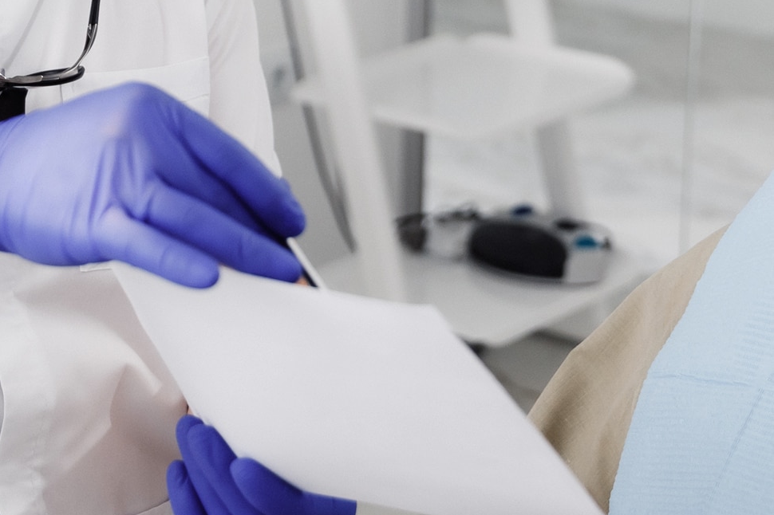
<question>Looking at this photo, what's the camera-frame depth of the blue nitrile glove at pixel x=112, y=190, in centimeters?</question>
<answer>Roughly 81.7 centimeters from the viewpoint.</answer>
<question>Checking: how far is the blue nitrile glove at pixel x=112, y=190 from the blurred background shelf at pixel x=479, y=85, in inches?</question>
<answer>Estimated: 50.1 inches.</answer>
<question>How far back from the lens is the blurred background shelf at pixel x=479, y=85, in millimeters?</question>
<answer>Roughly 2039 millimeters from the viewpoint.</answer>
